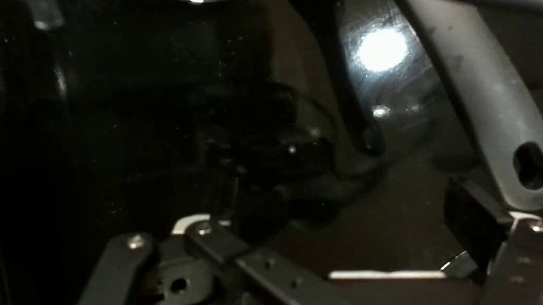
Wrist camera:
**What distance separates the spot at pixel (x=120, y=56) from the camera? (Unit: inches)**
9.9 in

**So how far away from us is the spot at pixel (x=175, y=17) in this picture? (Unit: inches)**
10.0 in

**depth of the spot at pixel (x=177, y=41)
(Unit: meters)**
0.256 m

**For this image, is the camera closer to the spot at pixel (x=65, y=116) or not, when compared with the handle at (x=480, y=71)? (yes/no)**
no

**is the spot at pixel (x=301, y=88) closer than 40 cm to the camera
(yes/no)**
yes

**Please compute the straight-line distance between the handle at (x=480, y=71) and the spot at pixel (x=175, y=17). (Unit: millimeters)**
185 mm

